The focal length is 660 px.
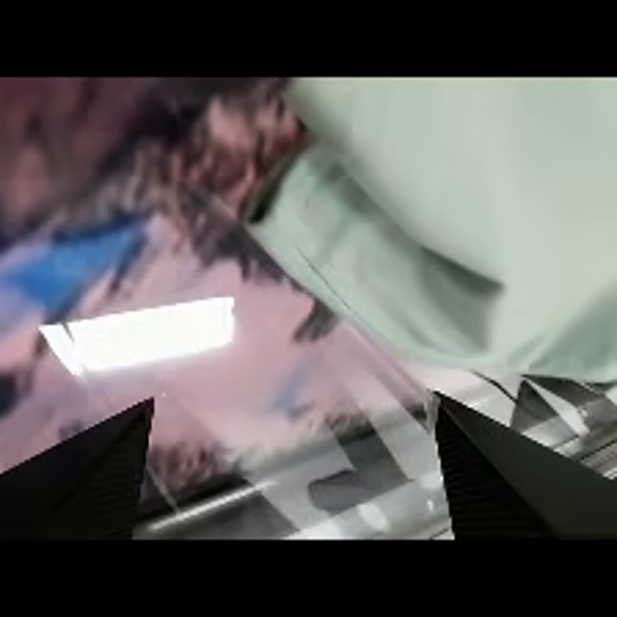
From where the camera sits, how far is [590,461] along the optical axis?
571 millimetres

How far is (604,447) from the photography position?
1.886 ft
